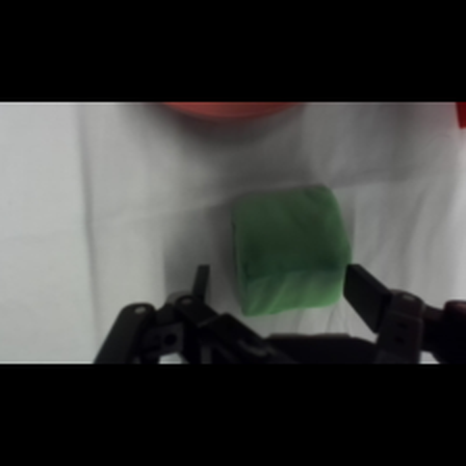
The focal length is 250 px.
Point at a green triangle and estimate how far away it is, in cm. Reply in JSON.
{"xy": [288, 250], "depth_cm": 16.5}
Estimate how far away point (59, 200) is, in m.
0.205
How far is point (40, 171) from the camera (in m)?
0.202
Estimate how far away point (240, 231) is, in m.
0.170
